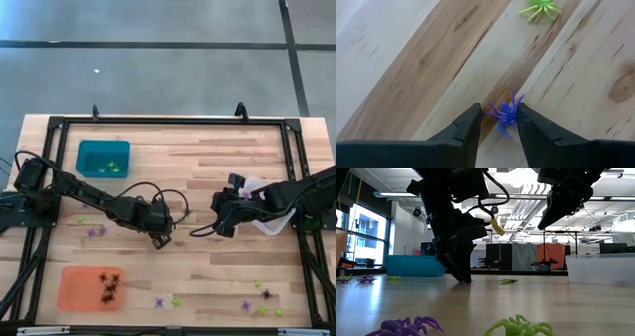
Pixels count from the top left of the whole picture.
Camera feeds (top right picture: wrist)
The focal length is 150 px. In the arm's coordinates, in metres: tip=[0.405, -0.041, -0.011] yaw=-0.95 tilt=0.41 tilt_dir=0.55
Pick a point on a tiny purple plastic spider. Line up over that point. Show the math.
Tiny purple plastic spider: pixel (505, 114)
Where the gripper would land: (500, 111)
Offset right in the picture ≈ 0.004 m
Offset up in the picture ≈ -0.002 m
Picture right, in the arm's axes = (cos(yaw), sin(yaw)) = (cos(-0.95), sin(-0.95)) = (0.582, -0.813)
Picture up, in the arm's axes = (-sin(yaw), cos(yaw)) = (0.813, 0.582)
Move = offset right × picture right + offset up × picture up = 0.004 × (0.582, -0.813) + (-0.002) × (0.813, 0.582) = (0.001, -0.004) m
New position = tip + move = (0.405, -0.041) + (0.001, -0.004) = (0.406, -0.045) m
Distance to move = √(0.001² + (-0.004)²) = 0.004 m
Lined up before the move (within 0.02 m)? 0.004 < 0.02, so yes
